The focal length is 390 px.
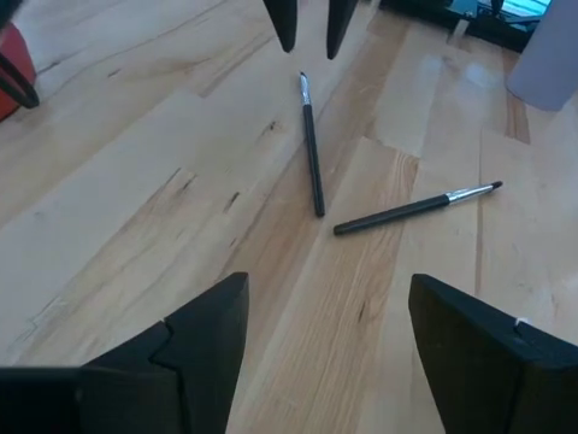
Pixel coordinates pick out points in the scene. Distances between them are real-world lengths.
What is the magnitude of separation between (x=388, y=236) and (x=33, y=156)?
0.198 m

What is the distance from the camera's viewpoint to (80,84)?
0.258 metres

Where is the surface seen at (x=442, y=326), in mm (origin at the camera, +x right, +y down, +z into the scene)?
(34, 24, 85)

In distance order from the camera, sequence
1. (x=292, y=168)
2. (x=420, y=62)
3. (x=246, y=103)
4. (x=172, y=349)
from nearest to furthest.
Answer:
(x=172, y=349)
(x=292, y=168)
(x=246, y=103)
(x=420, y=62)

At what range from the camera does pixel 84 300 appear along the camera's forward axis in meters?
0.162

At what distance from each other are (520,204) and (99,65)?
0.309 meters

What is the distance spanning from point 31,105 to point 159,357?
0.220 m

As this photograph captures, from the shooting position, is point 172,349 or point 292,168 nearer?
point 172,349

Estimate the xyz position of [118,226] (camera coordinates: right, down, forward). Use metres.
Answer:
(-0.083, 0.004, 0.190)

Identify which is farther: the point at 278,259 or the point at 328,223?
the point at 328,223

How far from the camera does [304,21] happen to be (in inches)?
15.83

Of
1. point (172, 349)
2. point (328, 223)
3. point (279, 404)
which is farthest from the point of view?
point (328, 223)

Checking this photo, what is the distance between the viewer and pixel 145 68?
11.27 inches

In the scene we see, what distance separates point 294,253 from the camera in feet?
0.650

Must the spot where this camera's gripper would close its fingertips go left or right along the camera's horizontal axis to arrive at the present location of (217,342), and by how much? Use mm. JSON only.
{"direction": "left", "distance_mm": 25}

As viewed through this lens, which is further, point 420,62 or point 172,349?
point 420,62

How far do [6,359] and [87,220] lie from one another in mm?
69

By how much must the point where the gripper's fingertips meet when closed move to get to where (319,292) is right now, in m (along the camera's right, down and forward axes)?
(0.003, 0.016, 0.076)

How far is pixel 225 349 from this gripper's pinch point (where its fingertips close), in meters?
0.038

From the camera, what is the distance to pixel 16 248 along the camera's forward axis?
171 mm

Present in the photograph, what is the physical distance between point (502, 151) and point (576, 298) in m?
0.133

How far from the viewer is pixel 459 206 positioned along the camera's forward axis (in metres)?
0.247

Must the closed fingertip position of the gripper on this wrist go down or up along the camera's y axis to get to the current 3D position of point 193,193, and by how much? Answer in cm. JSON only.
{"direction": "up", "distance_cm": 3.3}

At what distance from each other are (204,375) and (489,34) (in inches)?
20.90

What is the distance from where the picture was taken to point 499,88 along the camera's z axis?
382 millimetres

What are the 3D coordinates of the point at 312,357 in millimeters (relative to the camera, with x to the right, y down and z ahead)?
(10, 59, 163)

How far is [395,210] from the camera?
8.91 inches
